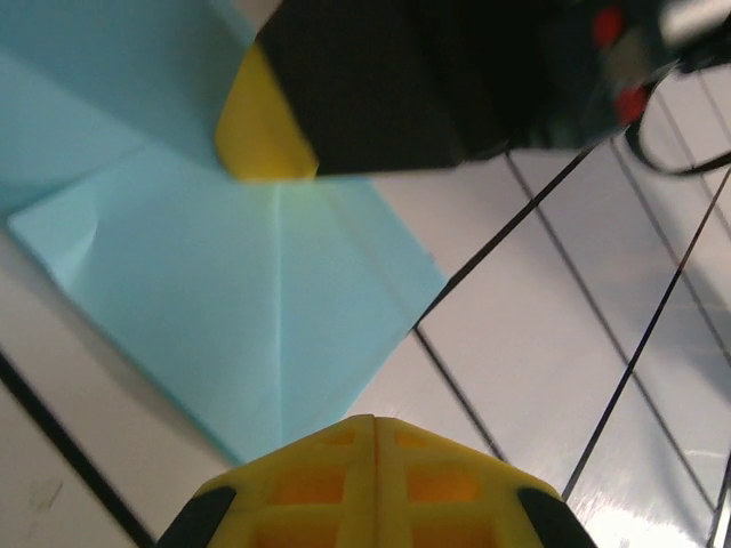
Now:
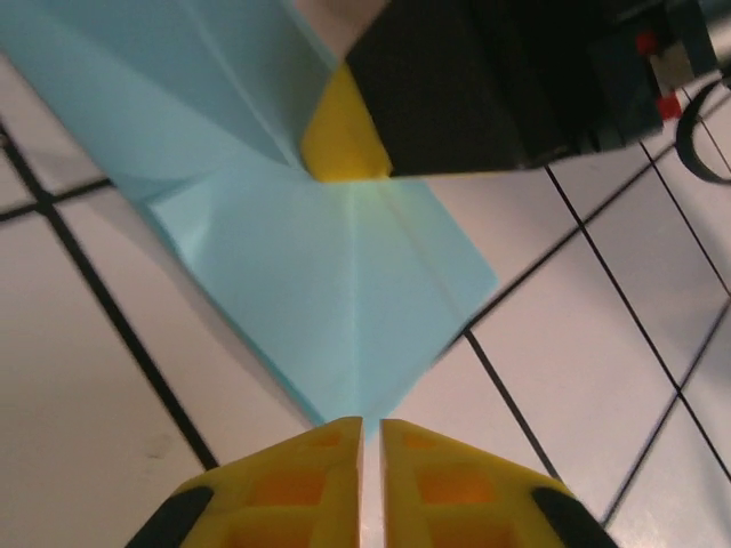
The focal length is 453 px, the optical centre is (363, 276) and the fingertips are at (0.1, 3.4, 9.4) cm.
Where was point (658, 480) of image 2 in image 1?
[609, 457]
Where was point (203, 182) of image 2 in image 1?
[85, 186]
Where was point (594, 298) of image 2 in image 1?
[545, 277]
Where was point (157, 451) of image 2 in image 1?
[43, 499]
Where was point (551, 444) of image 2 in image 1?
[503, 433]
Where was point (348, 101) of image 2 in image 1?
[264, 87]
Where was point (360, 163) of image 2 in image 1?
[283, 160]
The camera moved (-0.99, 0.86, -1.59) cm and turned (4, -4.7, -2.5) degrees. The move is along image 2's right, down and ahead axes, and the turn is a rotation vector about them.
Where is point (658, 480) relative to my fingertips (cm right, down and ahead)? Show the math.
Same point in image 1: (609, 457)
Lens distortion: small
Without the rotation = (609, 457) rotated by (-4, 4.7, 2.5) degrees = (659, 518)
Disparity in y = 518 - 480 = 38 px
Pixels from centre = 518 - 276 = 242 px
Depth = (focal length * move down - pixels from centre * move ahead) / disparity = (453 * 0.86 - 242 * (-1.59)) / 38 = (389.58 - (-384.78)) / 38 = 774.36 / 38 = 20.4 cm
Right of the camera ≈ 13.5 cm
Down from the camera ≈ 9.3 cm
Offset = (right, down, depth) - fingertips = (13.5, 9.3, 20.4) - (0.1, 3.4, 9.4) = (13.4, 5.9, 11.0) cm
Is that point where the fingertips would close? no
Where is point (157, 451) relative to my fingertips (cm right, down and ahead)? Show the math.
Same point in image 1: (43, 499)
Lens distortion: small
Without the rotation = (43, 499) rotated by (-4, 4.7, 2.5) degrees = (76, 513)
Disparity in x = 76 - 157 = -81 px
Pixels from centre = 76 - 363 = -287 px
Depth = (focal length * move right - pixels from centre * move ahead) / disparity = (453 * (-0.99) - (-287) * (-1.59)) / (-81) = (-448.47 - 456.33) / (-81) = -904.8 / (-81) = 11.2 cm
Right of the camera = (x - centre x) * depth / focal length = (157 - 363) * 11.2 / 453 = -5.1 cm
Down from the camera = (y - centre y) * depth / focal length = (451 - 276) * 11.2 / 453 = 4.3 cm
Offset = (right, down, depth) - fingertips = (-5.1, 4.3, 11.2) - (0.1, 3.4, 9.4) = (-5.2, 0.9, 1.8) cm
Is that point where the fingertips would close? no
